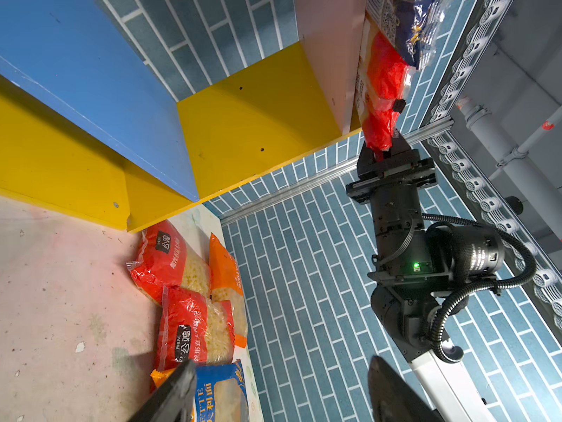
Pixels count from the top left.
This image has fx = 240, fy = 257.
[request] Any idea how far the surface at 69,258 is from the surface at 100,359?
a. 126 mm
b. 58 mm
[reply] a
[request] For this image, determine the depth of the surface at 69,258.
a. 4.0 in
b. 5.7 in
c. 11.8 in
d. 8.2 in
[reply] c
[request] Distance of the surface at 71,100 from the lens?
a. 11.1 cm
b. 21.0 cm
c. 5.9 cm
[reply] b
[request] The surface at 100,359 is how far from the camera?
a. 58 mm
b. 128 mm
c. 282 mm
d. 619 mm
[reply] c
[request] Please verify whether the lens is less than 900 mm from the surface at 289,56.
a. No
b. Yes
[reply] b
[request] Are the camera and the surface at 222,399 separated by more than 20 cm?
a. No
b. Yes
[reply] b
